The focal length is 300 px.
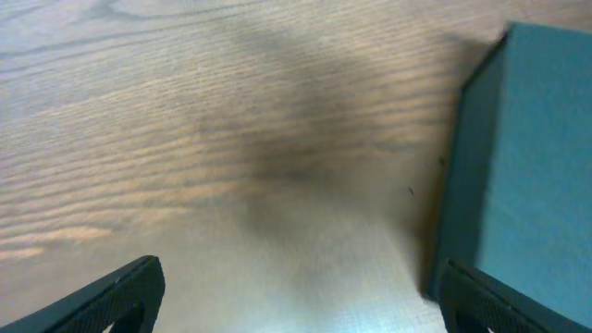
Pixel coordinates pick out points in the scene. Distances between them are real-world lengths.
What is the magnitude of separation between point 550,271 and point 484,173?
0.056m

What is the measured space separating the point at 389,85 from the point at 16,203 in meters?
0.361

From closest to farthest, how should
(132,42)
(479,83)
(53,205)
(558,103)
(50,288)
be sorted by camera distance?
(558,103)
(479,83)
(50,288)
(53,205)
(132,42)

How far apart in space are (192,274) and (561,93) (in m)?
0.277

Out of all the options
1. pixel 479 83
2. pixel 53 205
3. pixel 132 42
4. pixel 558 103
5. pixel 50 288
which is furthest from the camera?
pixel 132 42

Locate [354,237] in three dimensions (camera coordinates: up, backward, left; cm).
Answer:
(-5.7, -23.9, -4.5)

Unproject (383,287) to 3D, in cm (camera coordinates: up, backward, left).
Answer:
(-9.2, -22.7, -6.5)

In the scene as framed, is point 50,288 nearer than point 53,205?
Yes

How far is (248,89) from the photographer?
286 mm

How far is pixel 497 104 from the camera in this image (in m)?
0.175

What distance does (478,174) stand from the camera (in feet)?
0.582

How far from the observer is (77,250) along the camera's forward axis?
0.841 ft

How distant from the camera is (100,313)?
0.069 metres

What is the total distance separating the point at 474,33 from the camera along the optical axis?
0.924 feet

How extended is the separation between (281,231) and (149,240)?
11.3 cm

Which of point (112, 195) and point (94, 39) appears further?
point (94, 39)

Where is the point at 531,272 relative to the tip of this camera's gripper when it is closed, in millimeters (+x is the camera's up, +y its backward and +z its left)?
(-18, -49, -114)

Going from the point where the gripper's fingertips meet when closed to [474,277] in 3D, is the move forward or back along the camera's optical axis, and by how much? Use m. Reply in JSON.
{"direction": "back", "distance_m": 0.019}

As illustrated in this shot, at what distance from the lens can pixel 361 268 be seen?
9.15 inches

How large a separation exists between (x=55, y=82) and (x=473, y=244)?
40.0cm

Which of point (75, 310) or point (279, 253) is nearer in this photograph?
point (75, 310)

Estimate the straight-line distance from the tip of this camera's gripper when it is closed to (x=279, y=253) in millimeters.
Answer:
151

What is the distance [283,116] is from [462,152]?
150mm

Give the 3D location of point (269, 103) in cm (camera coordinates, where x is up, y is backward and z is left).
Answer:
(5.9, -28.0, 2.7)

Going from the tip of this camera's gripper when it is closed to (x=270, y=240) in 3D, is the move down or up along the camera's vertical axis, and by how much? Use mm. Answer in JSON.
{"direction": "down", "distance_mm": 26}

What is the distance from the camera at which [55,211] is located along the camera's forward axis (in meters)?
0.268

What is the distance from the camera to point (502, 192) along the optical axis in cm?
15.6
